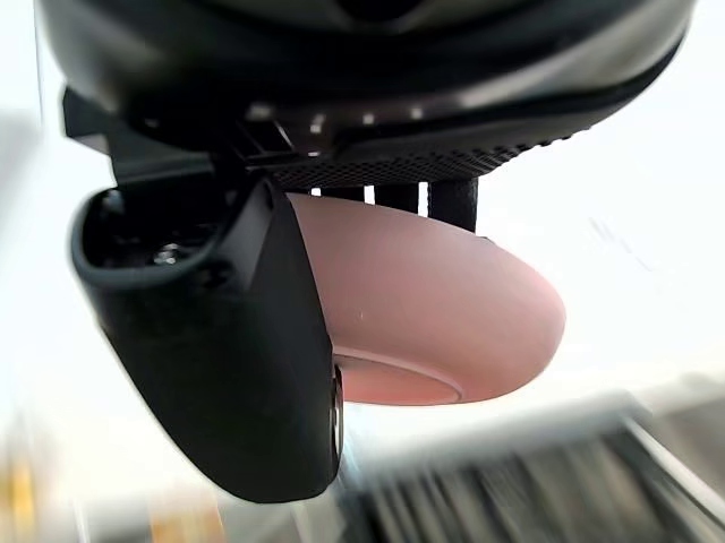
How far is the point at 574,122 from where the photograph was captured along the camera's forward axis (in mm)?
52

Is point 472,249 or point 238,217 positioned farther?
point 472,249

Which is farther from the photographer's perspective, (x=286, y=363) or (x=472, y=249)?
(x=472, y=249)

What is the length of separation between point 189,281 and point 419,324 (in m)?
0.053

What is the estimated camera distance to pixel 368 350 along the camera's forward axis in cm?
8.3

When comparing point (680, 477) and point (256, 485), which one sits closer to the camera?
point (256, 485)

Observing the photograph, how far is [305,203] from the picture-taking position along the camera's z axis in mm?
82

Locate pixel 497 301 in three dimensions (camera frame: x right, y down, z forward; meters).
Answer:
(0.032, 0.006, 0.085)

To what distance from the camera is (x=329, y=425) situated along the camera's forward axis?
79 millimetres

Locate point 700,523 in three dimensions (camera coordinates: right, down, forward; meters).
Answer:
(0.163, 0.120, 0.161)

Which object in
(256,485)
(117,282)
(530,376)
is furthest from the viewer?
(530,376)

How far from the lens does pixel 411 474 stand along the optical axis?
257 mm

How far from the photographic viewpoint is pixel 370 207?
0.265 ft

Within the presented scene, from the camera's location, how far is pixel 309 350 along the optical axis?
67 mm

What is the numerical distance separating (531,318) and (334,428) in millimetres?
60

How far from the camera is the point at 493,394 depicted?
0.101m

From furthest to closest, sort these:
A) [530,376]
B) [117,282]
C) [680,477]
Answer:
[680,477] > [530,376] > [117,282]

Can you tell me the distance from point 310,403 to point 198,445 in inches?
0.79

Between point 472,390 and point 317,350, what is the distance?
51 mm

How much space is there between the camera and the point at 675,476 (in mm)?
176

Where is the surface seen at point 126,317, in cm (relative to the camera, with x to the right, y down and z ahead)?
(-3.1, 0.5, 4.4)

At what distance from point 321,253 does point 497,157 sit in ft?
0.137

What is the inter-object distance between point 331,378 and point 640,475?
197mm
